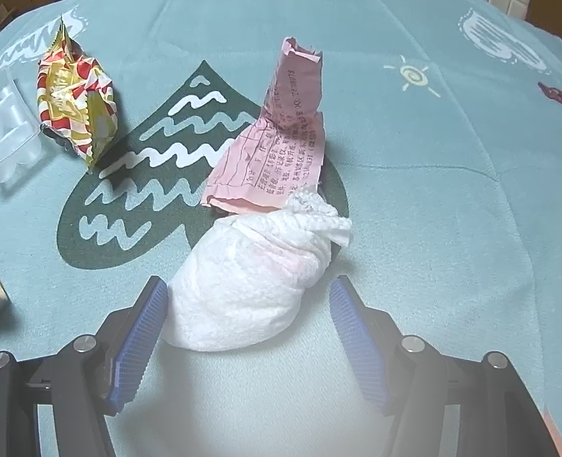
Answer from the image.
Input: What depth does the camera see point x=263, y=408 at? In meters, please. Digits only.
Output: 0.105
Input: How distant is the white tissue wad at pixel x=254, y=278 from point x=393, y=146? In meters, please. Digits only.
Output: 0.118
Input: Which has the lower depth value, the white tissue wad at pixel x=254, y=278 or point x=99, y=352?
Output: point x=99, y=352
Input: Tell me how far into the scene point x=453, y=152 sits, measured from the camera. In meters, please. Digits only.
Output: 0.169
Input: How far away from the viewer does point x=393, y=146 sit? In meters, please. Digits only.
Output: 0.168
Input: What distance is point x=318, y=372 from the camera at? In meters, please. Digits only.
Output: 0.113
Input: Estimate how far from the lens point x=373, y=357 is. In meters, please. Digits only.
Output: 0.079
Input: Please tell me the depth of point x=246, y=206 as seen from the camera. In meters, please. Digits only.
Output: 0.129
